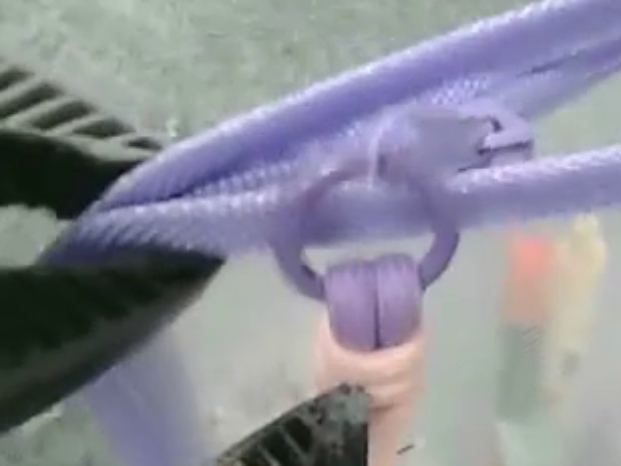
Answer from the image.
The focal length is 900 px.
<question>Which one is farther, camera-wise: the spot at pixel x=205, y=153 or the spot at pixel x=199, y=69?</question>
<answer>spot at pixel x=199, y=69</answer>
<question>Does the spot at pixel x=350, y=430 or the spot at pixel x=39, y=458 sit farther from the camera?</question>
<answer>spot at pixel x=39, y=458</answer>
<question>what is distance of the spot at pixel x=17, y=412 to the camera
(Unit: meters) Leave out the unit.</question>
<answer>0.117</answer>
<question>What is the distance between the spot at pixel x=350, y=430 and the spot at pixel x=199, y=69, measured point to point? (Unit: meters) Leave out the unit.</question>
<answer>0.303</answer>
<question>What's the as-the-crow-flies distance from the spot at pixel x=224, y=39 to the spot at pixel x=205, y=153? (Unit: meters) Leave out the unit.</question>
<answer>0.291</answer>
